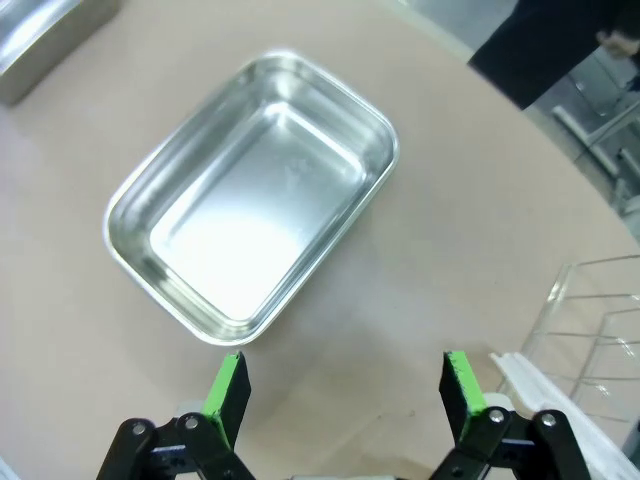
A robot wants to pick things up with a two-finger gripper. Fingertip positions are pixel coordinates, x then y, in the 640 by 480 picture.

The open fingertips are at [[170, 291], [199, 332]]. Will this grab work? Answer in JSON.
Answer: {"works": false, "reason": "too_narrow"}

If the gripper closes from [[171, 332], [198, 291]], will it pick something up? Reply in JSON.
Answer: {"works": true}

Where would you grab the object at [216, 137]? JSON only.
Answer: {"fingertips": [[325, 211], [364, 243]]}

